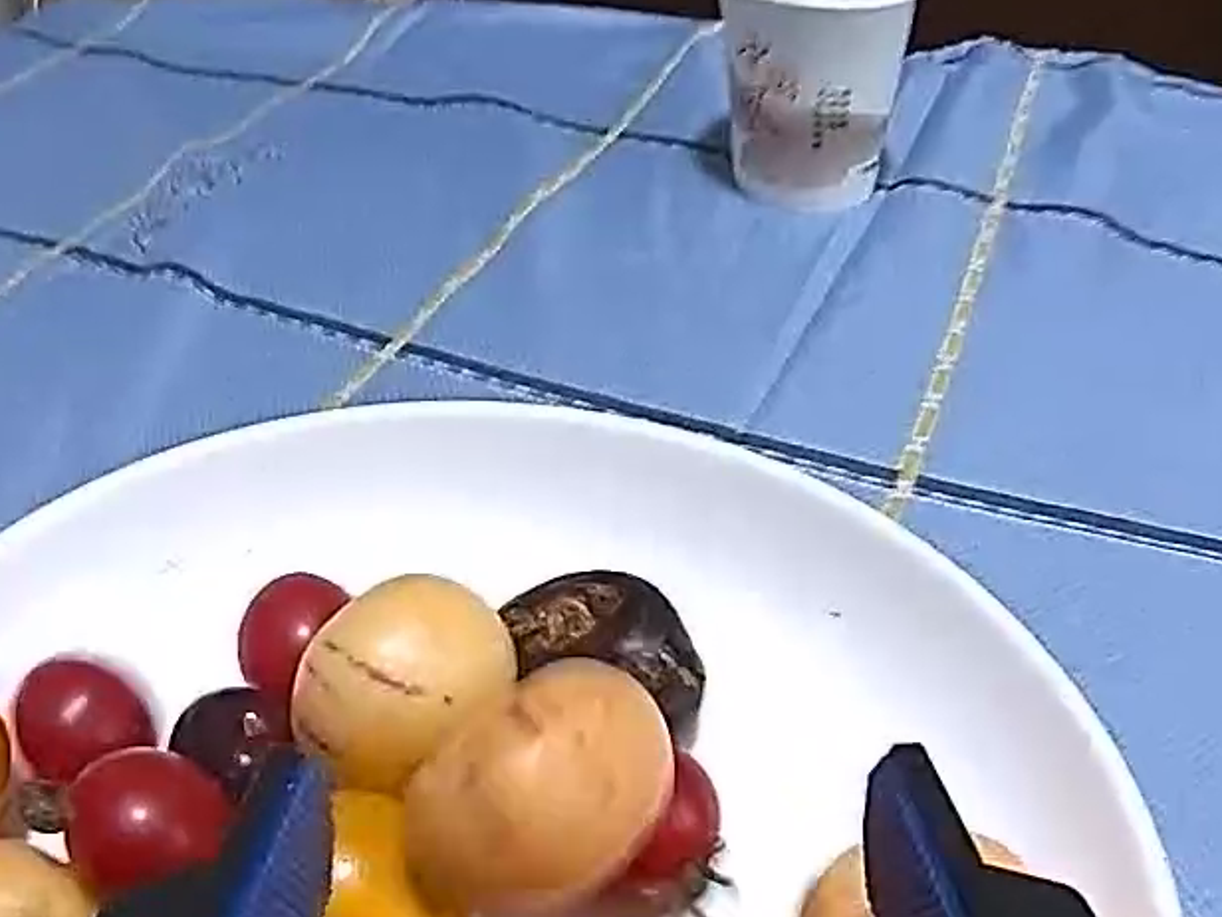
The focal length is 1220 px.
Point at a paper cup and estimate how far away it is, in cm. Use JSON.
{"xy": [820, 20], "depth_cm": 37.5}
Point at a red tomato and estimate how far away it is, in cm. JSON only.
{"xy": [149, 816], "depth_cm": 17.9}
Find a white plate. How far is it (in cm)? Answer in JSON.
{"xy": [798, 701], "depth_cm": 24.2}
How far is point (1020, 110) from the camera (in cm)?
48.9
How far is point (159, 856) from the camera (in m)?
0.18
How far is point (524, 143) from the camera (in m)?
0.47
